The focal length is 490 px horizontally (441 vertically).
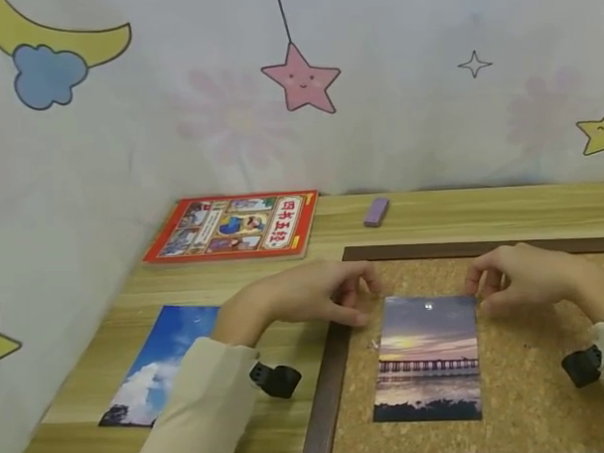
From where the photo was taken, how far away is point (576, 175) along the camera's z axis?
633mm

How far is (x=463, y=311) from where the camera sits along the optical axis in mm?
521

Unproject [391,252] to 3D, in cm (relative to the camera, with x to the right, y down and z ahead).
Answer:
(11.0, 3.7, 60.6)

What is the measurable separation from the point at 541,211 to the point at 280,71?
1.279ft

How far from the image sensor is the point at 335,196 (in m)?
0.734

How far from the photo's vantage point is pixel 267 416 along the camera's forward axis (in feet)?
1.671

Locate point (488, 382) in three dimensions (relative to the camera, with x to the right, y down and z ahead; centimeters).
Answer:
(17.7, 17.0, 45.1)

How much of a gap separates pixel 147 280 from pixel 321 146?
28.8cm

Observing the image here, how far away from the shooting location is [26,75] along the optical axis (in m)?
0.595

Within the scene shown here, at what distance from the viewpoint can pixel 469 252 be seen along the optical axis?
57.7cm

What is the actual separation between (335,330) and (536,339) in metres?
0.214

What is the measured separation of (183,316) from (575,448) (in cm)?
44.7

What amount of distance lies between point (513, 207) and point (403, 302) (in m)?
0.220

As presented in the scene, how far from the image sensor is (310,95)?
0.624 metres

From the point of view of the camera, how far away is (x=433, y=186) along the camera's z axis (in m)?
0.707

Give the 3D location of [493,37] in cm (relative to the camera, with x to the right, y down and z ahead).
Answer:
(21.5, -24.3, 51.7)

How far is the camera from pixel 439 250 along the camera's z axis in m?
0.588
